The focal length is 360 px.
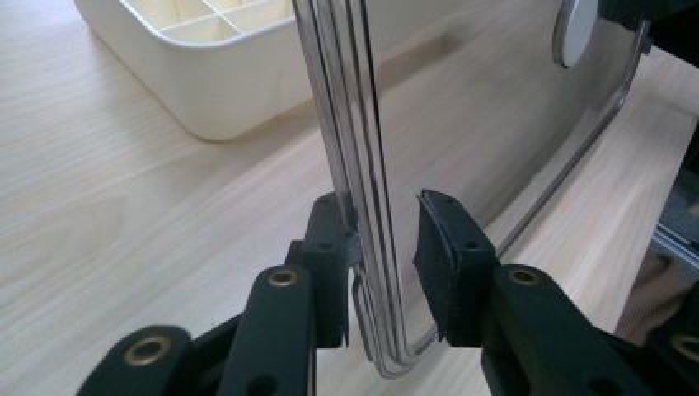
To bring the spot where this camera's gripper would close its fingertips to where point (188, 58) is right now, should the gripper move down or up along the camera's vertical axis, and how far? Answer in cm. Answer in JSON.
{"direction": "up", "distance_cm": 7.6}

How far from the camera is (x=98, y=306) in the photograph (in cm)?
17.3

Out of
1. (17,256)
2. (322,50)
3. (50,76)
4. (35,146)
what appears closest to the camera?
(322,50)

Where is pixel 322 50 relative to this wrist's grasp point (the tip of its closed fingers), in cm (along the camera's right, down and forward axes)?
(-1.5, -3.6, -4.4)

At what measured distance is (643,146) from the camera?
0.315m

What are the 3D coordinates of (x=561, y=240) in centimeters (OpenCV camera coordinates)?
(14.5, 2.9, 24.3)

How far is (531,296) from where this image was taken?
0.065m

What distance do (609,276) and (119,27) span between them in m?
0.345

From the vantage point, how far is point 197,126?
0.735ft

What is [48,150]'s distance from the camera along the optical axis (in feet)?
0.703

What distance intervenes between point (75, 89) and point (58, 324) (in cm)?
16.2

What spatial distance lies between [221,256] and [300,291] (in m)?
0.145

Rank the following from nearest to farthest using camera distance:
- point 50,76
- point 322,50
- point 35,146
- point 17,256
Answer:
point 322,50
point 17,256
point 35,146
point 50,76

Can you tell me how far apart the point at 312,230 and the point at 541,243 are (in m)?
0.207

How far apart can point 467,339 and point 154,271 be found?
167 millimetres

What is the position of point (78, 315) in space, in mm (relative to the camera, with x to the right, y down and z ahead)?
(-130, 56, 169)

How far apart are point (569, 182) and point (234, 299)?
255 mm

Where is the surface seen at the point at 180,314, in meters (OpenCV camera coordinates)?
(-0.085, 0.058, 0.178)

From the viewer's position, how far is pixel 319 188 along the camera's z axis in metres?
0.233

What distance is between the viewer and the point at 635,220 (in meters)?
0.262

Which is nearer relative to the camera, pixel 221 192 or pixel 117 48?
pixel 221 192

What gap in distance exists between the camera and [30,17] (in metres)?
0.274

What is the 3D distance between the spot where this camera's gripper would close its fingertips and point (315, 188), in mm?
124

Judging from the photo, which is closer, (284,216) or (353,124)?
(353,124)

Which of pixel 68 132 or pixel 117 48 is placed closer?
pixel 68 132

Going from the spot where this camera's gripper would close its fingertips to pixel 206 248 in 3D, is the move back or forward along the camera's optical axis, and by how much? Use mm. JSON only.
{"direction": "forward", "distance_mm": 85}

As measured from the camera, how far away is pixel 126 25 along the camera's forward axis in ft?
0.656
